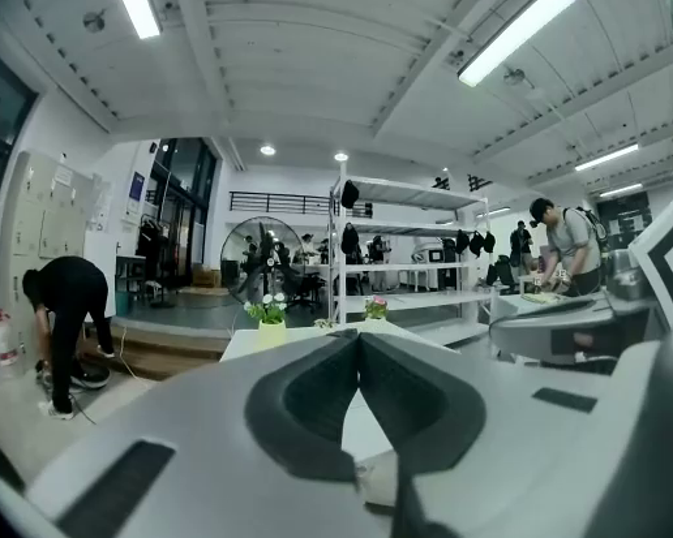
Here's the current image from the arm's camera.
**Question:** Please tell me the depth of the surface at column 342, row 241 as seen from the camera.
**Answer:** 1.6 m

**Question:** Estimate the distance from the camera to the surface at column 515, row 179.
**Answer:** 2.9 m

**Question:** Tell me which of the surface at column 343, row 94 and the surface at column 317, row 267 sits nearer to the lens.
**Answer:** the surface at column 343, row 94

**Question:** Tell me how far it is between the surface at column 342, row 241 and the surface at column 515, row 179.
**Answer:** 4.2 m

